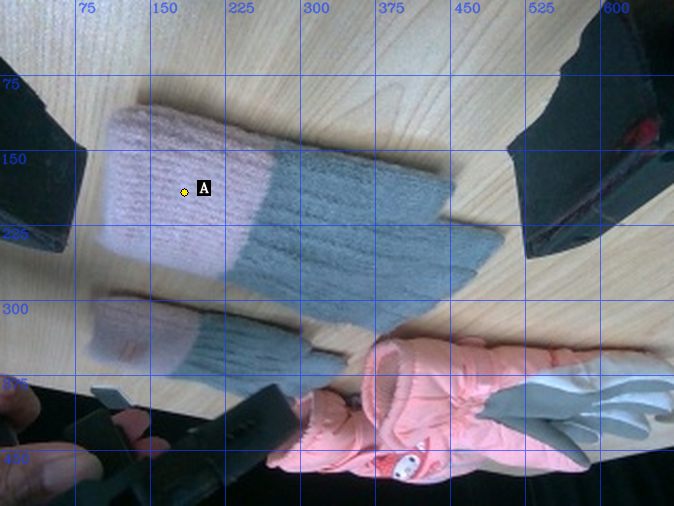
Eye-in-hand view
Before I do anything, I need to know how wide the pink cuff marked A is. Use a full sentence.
The width across the pink cuff marked A works out to 0.050 meters.
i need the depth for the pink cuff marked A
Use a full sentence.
From the viewpoint of this photo, the pink cuff marked A is 0.153 meters away.
